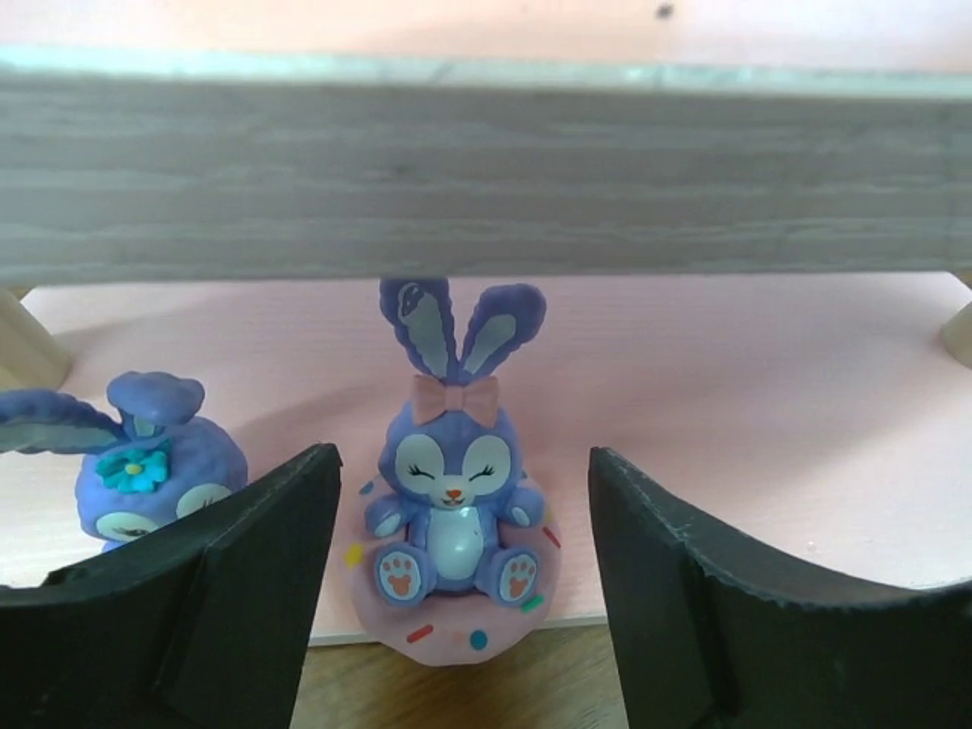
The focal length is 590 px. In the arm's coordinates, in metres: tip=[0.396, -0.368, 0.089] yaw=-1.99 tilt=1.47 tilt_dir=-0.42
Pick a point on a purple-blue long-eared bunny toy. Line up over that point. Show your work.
Purple-blue long-eared bunny toy: at (450, 462)
Spot straight below the gripper: (463, 467)
Offset right in the picture ≈ -0.004 m
Offset up in the picture ≈ 0.001 m
Picture right, in the arm's axes = (cos(yaw), sin(yaw)) = (cos(-1.99), sin(-1.99)) = (-0.407, -0.913)
Picture up, in the arm's axes = (-sin(yaw), cos(yaw)) = (0.913, -0.407)
Move = offset right × picture right + offset up × picture up = -0.004 × (-0.407, -0.913) + 0.001 × (0.913, -0.407) = (0.003, 0.003) m
New position = tip + move = (0.396, -0.368) + (0.003, 0.003) = (0.399, -0.365) m
Length of the move = √(0.003² + 0.003²) = 0.004 m
Lined up to begin with (within 0.02 m)? 0.004 < 0.02, so yes
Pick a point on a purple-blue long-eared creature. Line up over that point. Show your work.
Purple-blue long-eared creature: at (160, 463)
Spot straight below the gripper: (463, 467)
Offset right in the picture ≈ -0.066 m
Offset up in the picture ≈ -0.009 m
Picture right, in the arm's axes = (cos(yaw), sin(yaw)) = (cos(-1.99), sin(-1.99)) = (-0.407, -0.913)
Picture up, in the arm's axes = (-sin(yaw), cos(yaw)) = (0.913, -0.407)
Move = offset right × picture right + offset up × picture up = -0.066 × (-0.407, -0.913) + (-0.009) × (0.913, -0.407) = (0.019, 0.064) m
New position = tip + move = (0.396, -0.368) + (0.019, 0.064) = (0.415, -0.304) m
Length of the move = √(0.019² + 0.064²) = 0.067 m
Lined up to begin with (within 0.02 m)? 0.067 ≥ 0.02, so no
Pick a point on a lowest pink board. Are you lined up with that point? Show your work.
Lowest pink board: at (798, 406)
Spot straight below the gripper: (463, 467)
Offset right in the picture ≈ 0.123 m
Offset up in the picture ≈ 0.049 m
Picture right, in the arm's axes = (cos(yaw), sin(yaw)) = (cos(-1.99), sin(-1.99)) = (-0.407, -0.913)
Picture up, in the arm's axes = (-sin(yaw), cos(yaw)) = (0.913, -0.407)
Move = offset right × picture right + offset up × picture up = 0.123 × (-0.407, -0.913) + 0.049 × (0.913, -0.407) = (-0.005, -0.132) m
New position = tip + move = (0.396, -0.368) + (-0.005, -0.132) = (0.391, -0.500) m
Length of the move = √((-0.005)² + (-0.132)²) = 0.132 m
Lined up (within 0.02 m)? 0.132 ≥ 0.02, so no
